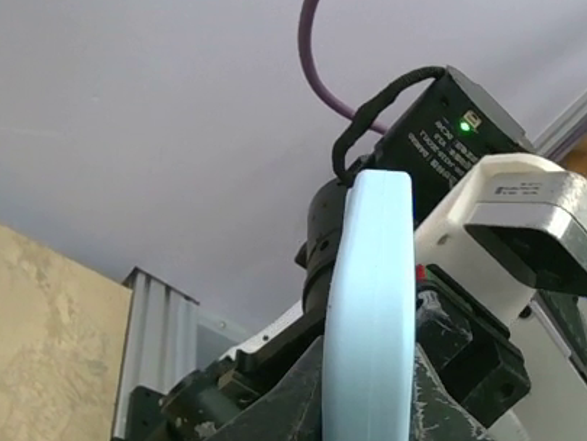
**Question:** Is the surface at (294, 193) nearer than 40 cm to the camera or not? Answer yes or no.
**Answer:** No.

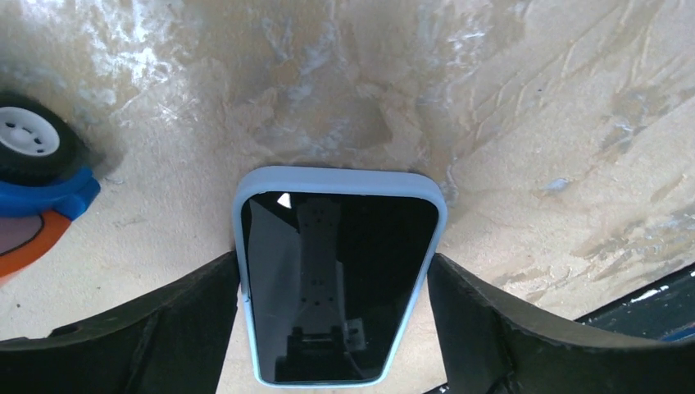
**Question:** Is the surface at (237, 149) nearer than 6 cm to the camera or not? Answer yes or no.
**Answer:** No.

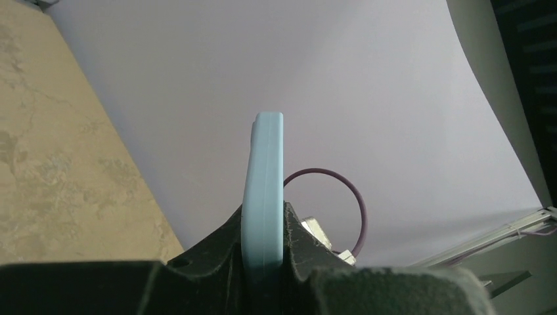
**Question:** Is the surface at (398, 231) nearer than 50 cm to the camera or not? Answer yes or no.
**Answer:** No.

